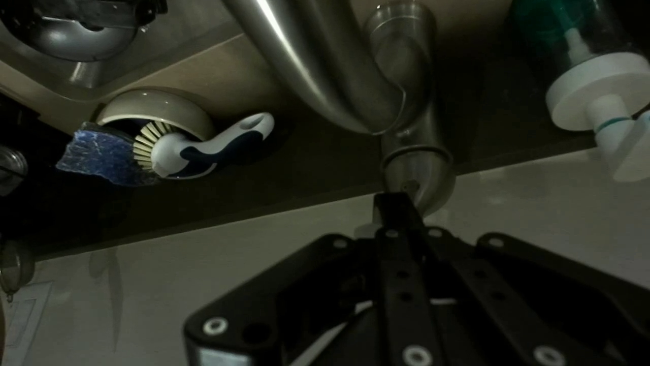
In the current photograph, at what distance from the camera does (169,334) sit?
422mm

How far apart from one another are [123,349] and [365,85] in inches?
18.08

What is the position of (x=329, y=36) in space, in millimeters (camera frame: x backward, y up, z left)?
(-114, 45, -1)

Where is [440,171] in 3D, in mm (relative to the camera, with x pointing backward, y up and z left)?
(-238, 8, -72)

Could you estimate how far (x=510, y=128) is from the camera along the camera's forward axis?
32.6 cm

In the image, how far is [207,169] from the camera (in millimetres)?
452

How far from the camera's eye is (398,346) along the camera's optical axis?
7.1cm

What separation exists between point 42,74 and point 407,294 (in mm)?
460

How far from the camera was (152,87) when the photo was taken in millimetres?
390

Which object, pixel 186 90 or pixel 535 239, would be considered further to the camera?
pixel 186 90

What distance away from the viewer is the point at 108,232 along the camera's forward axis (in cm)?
52.3

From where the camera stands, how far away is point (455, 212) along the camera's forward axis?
33.7 centimetres

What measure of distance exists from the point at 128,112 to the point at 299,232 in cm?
21.0

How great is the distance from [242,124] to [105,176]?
0.530 feet

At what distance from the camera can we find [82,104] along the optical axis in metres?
0.42

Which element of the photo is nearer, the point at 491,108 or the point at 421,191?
the point at 421,191

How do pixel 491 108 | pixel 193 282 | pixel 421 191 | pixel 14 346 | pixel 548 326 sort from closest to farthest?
pixel 548 326 → pixel 421 191 → pixel 491 108 → pixel 193 282 → pixel 14 346

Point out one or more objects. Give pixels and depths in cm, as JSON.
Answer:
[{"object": "faucet handle", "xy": [422, 176], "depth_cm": 23.5}]
